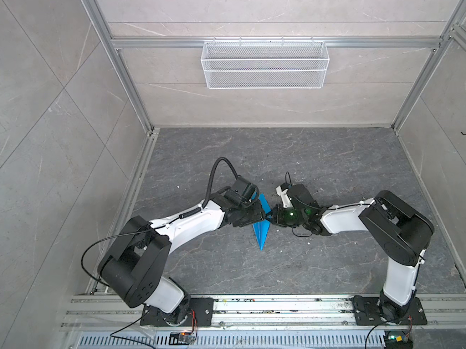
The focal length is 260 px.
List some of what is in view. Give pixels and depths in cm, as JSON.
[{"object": "white wire mesh basket", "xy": [237, 68], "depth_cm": 103.0}]
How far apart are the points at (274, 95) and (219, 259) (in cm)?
69.5
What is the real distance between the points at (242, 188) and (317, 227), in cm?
23.4
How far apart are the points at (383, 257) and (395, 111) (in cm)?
68.8
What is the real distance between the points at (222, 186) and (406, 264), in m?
0.689
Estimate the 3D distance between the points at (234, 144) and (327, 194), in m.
0.462
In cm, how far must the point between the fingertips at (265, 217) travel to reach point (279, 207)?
11.0
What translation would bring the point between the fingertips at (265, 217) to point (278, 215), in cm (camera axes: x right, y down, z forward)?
4.0, -3.2, -9.9
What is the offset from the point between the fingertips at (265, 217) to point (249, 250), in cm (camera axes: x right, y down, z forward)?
-5.6, 9.4, -6.7
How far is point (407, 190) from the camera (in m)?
1.021
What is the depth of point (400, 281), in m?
0.585
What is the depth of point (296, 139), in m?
1.192
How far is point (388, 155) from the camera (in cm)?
113.6
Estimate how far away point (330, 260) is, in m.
0.846
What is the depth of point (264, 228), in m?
0.905
